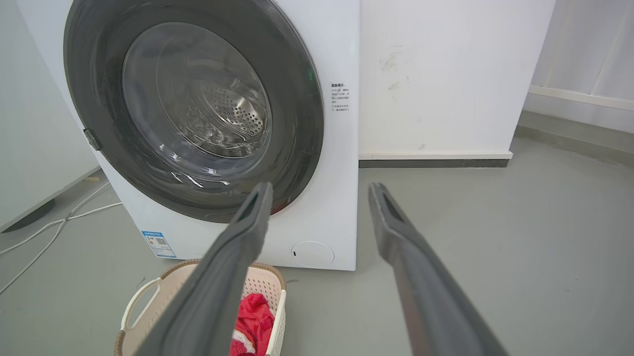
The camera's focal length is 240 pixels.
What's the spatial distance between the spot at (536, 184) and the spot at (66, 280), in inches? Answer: Roughly 68.3in.
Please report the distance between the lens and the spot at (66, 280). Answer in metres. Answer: Estimated at 0.746m.
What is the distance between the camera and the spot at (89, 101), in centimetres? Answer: About 45.6cm.
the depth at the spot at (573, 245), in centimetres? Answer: 70.1cm from the camera.
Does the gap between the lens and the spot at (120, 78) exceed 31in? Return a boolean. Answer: False
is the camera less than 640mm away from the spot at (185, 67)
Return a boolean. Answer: True
